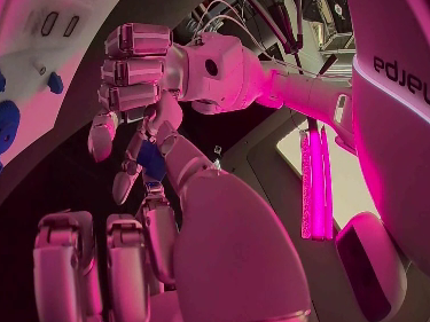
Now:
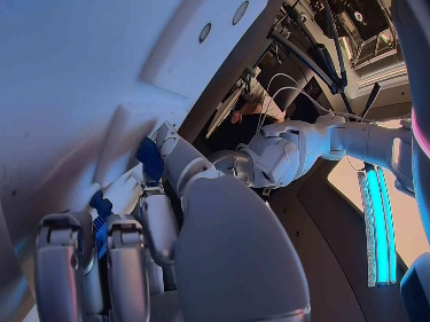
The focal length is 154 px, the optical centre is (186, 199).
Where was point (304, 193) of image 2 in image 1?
[253, 155]
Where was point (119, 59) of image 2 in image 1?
out of view
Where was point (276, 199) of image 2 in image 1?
[226, 157]
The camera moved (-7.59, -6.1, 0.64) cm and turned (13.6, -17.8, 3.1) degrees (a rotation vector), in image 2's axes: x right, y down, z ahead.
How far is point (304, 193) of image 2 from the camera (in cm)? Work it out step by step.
Match in image 1: (253, 155)
Lens distortion: too large to triangulate
Estimated depth ≈ 207.1 cm
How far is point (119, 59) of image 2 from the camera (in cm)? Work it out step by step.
Match in image 1: out of view, so can't triangulate
Estimated depth ≈ 5.6 cm
